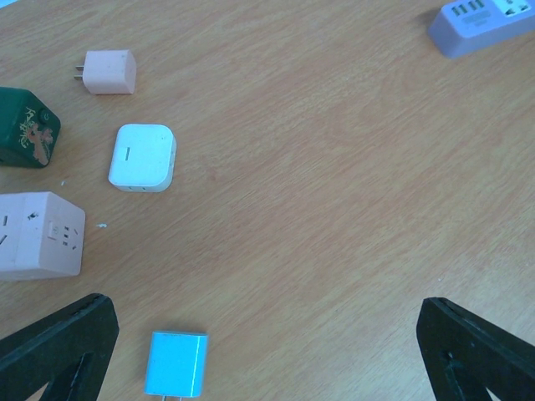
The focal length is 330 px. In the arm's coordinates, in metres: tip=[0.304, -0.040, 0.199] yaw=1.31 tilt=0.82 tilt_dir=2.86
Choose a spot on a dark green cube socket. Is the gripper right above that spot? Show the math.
Dark green cube socket: pixel (28, 125)
Going straight down, the gripper lands at: (262, 319)
Error right in the image ≈ -0.208 m
Error up in the image ≈ 0.154 m
Image right, in the arm's axes = (cos(yaw), sin(yaw)) = (cos(1.31), sin(1.31)) = (0.258, 0.966)
Image up, in the arm's axes = (-sin(yaw), cos(yaw)) = (-0.966, 0.258)
Move = error right × image right + error up × image up = -0.208 × (0.258, 0.966) + 0.154 × (-0.966, 0.258) = (-0.202, -0.161) m
Goal = tip + move = (0.304, -0.040) + (-0.202, -0.161) = (0.102, -0.201) m
Distance to move = √((-0.202)² + (-0.161)²) = 0.258 m
Lined up (within 0.02 m)? 0.258 ≥ 0.02, so no
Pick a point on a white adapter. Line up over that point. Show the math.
White adapter: pixel (42, 225)
Going straight down, the gripper lands at: (262, 319)
Error right in the image ≈ -0.163 m
Error up in the image ≈ 0.060 m
Image right, in the arm's axes = (cos(yaw), sin(yaw)) = (cos(1.31), sin(1.31)) = (0.258, 0.966)
Image up, in the arm's axes = (-sin(yaw), cos(yaw)) = (-0.966, 0.258)
Move = error right × image right + error up × image up = -0.163 × (0.258, 0.966) + 0.060 × (-0.966, 0.258) = (-0.100, -0.142) m
Goal = tip + move = (0.304, -0.040) + (-0.100, -0.142) = (0.204, -0.182) m
Distance to move = √((-0.100)² + (-0.142)²) = 0.174 m
Lined up to begin with (within 0.02 m)? 0.174 ≥ 0.02, so no
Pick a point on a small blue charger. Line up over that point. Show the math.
Small blue charger: pixel (177, 358)
Going straight down, the gripper lands at: (262, 319)
Error right in the image ≈ -0.063 m
Error up in the image ≈ -0.029 m
Image right, in the arm's axes = (cos(yaw), sin(yaw)) = (cos(1.31), sin(1.31)) = (0.258, 0.966)
Image up, in the arm's axes = (-sin(yaw), cos(yaw)) = (-0.966, 0.258)
Move = error right × image right + error up × image up = -0.063 × (0.258, 0.966) + (-0.029) × (-0.966, 0.258) = (0.012, -0.068) m
Goal = tip + move = (0.304, -0.040) + (0.012, -0.068) = (0.316, -0.108) m
Distance to move = √(0.012² + (-0.068)²) = 0.069 m
Lined up to begin with (within 0.02 m)? 0.069 ≥ 0.02, so no
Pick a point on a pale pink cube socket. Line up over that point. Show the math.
Pale pink cube socket: pixel (109, 74)
Going straight down, the gripper lands at: (262, 319)
Error right in the image ≈ -0.157 m
Error up in the image ≈ 0.223 m
Image right, in the arm's axes = (cos(yaw), sin(yaw)) = (cos(1.31), sin(1.31)) = (0.258, 0.966)
Image up, in the arm's axes = (-sin(yaw), cos(yaw)) = (-0.966, 0.258)
Move = error right × image right + error up × image up = -0.157 × (0.258, 0.966) + 0.223 × (-0.966, 0.258) = (-0.256, -0.094) m
Goal = tip + move = (0.304, -0.040) + (-0.256, -0.094) = (0.048, -0.134) m
Distance to move = √((-0.256)² + (-0.094)²) = 0.273 m
Lined up to begin with (within 0.02 m)? 0.273 ≥ 0.02, so no
